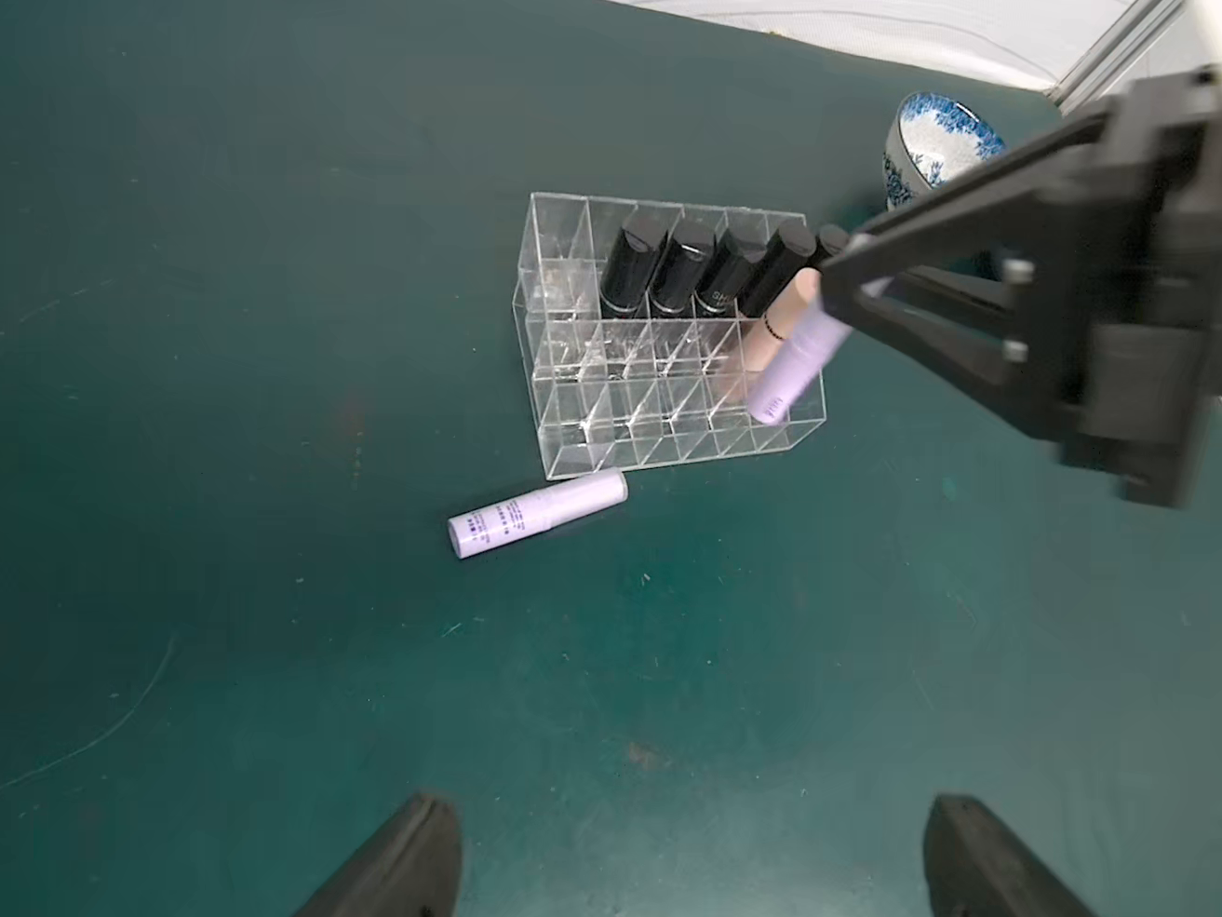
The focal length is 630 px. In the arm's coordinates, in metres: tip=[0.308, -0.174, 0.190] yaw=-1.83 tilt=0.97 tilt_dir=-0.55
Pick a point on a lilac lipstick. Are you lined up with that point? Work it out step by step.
Lilac lipstick: at (793, 372)
Where the gripper would land if lowered vertically: (517, 809)
Error right in the picture ~ 0.077 m
Error up in the picture ~ 0.149 m
Picture right, in the arm's axes = (cos(yaw), sin(yaw)) = (cos(-1.83), sin(-1.83)) = (-0.256, -0.967)
Picture up, in the arm's axes = (-sin(yaw), cos(yaw)) = (0.967, -0.256)
Move = error right * picture right + error up * picture up = 0.077 * (-0.256, -0.967) + 0.149 * (0.967, -0.256) = (0.124, -0.113) m
New position = tip + move = (0.308, -0.174) + (0.124, -0.113) = (0.432, -0.287) m
Distance to move = sqrt(0.124**2 + (-0.113)**2) = 0.168 m
Lined up (within 0.02 m)? 0.168 >= 0.02, so no
